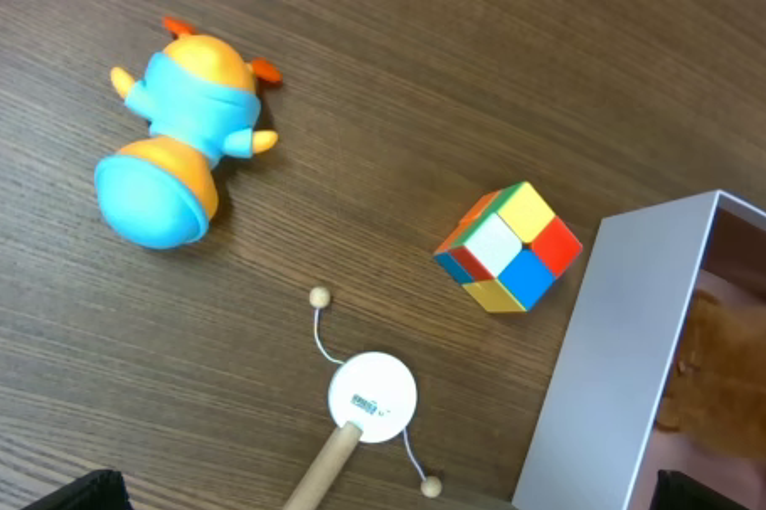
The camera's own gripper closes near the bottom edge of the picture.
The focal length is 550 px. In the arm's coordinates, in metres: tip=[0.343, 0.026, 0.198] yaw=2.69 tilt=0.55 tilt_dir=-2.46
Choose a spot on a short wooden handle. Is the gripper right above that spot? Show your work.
Short wooden handle: at (332, 456)
Spot straight below the gripper: (292, 376)
Offset right in the image ≈ 0.021 m
Offset up in the image ≈ -0.041 m
Image right, in the arm's axes = (cos(yaw), sin(yaw)) = (cos(2.69), sin(2.69)) = (-0.900, 0.436)
Image up, in the arm's axes = (-sin(yaw), cos(yaw)) = (-0.436, -0.900)
Move = offset right × image right + offset up × image up = 0.021 × (-0.900, 0.436) + (-0.041) × (-0.436, -0.900) = (-0.001, 0.046) m
Goal = tip + move = (0.343, 0.026) + (-0.001, 0.046) = (0.342, 0.072) m
Length of the move = √((-0.001)² + 0.046²) = 0.046 m
Lined up (within 0.02 m)? 0.046 ≥ 0.02, so no
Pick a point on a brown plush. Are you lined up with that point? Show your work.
Brown plush: at (755, 394)
Spot straight below the gripper: (292, 376)
Offset right in the image ≈ 0.243 m
Offset up in the image ≈ -0.008 m
Image right, in the arm's axes = (cos(yaw), sin(yaw)) = (cos(2.69), sin(2.69)) = (-0.900, 0.436)
Image up, in the arm's axes = (-sin(yaw), cos(yaw)) = (-0.436, -0.900)
Move = offset right × image right + offset up × image up = 0.243 × (-0.900, 0.436) + (-0.008) × (-0.436, -0.900) = (-0.215, 0.113) m
Goal = tip + move = (0.343, 0.026) + (-0.215, 0.113) = (0.128, 0.139) m
Length of the move = √((-0.215)² + 0.113²) = 0.243 m
Lined up (within 0.02 m)? 0.243 ≥ 0.02, so no
